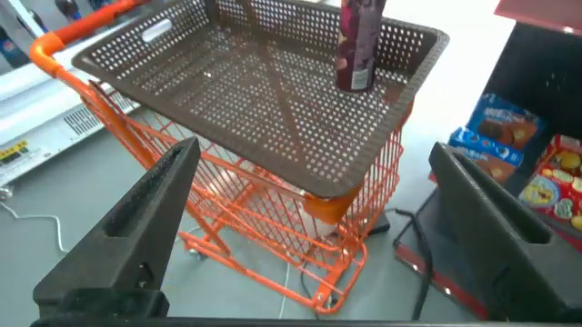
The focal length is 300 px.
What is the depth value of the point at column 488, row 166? 65.0cm
